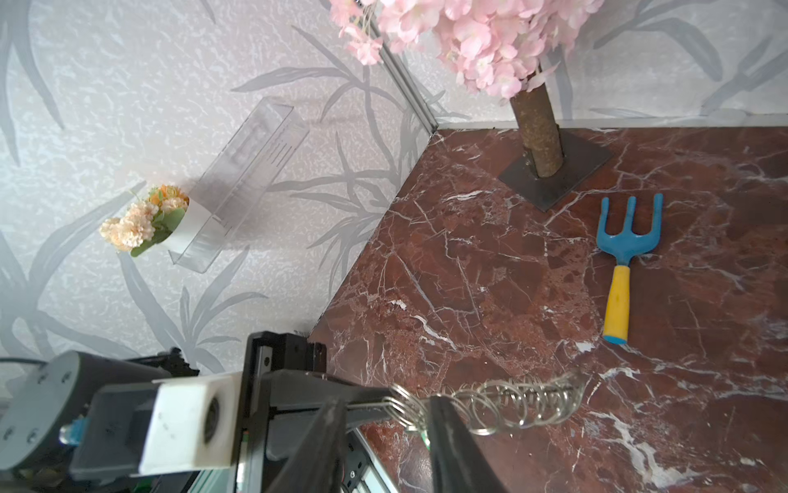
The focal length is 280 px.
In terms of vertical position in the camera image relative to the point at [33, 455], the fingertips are further up.
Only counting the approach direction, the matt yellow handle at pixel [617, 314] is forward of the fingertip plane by 23.5 centimetres.
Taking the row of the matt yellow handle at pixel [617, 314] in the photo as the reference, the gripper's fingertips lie below it.
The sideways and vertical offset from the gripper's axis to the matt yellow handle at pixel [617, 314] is 30.8 centimetres right and 15.0 centimetres down.
